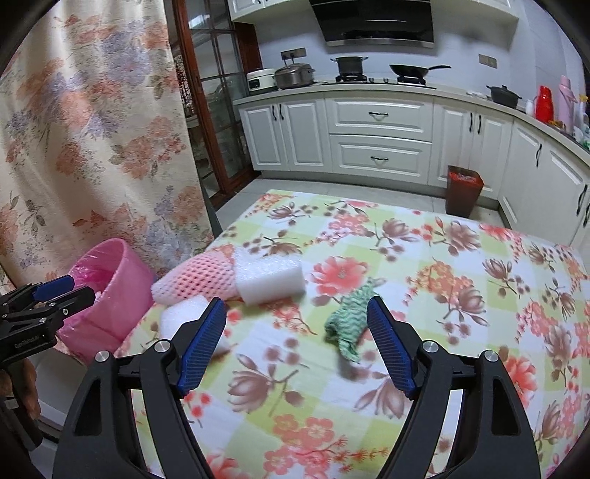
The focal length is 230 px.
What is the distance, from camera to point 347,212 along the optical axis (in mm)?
419

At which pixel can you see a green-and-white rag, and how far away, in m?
(350, 324), 0.214 m

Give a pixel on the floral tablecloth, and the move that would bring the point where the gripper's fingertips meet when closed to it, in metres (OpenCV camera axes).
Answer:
[461, 295], offset (0.220, 0.033, 0.111)

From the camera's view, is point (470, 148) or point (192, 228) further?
point (470, 148)

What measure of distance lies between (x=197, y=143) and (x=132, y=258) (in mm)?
1879

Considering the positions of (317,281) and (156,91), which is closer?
(317,281)

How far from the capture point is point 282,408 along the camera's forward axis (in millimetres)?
186

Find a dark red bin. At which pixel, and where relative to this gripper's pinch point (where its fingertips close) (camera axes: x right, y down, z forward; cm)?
(463, 190), offset (102.7, -36.5, 96.8)

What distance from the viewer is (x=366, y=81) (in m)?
1.237

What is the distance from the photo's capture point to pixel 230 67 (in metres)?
1.611

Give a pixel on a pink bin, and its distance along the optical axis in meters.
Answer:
[107, 295], 0.247 meters

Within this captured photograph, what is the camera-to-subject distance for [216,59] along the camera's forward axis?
4.787ft

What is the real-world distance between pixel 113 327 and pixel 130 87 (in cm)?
54.7

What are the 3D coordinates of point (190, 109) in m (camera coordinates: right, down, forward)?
(-0.892, -1.130, 1.517)

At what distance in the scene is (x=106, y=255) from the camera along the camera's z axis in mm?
378

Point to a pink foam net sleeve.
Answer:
(199, 278)

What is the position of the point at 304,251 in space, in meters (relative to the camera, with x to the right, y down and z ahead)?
(0.013, 0.012, 0.358)

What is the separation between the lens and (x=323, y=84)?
133.1 centimetres

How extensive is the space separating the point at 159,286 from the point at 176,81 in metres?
0.585

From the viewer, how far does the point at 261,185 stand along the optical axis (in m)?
2.001

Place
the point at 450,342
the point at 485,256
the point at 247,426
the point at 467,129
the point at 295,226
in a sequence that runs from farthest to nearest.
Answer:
the point at 467,129 > the point at 295,226 > the point at 485,256 > the point at 450,342 > the point at 247,426

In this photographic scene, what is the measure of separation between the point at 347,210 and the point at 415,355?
37.4 cm
